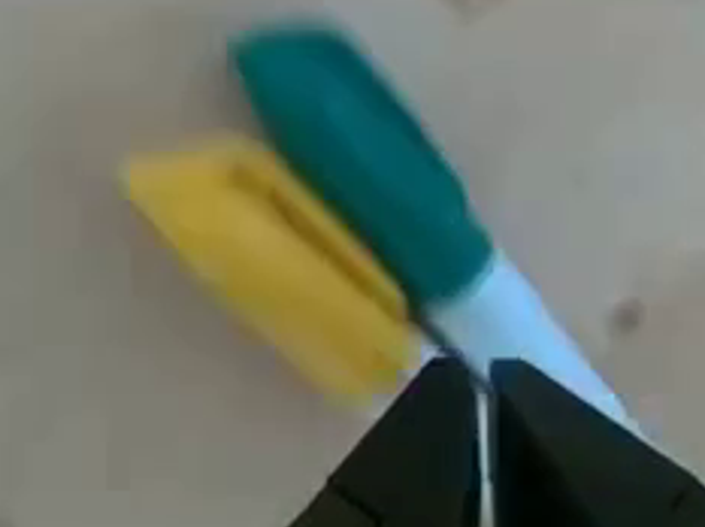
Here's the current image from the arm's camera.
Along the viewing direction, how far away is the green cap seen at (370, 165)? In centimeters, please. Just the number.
11.6
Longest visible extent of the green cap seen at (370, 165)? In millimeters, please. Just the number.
40
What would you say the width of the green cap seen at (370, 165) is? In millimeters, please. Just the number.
16
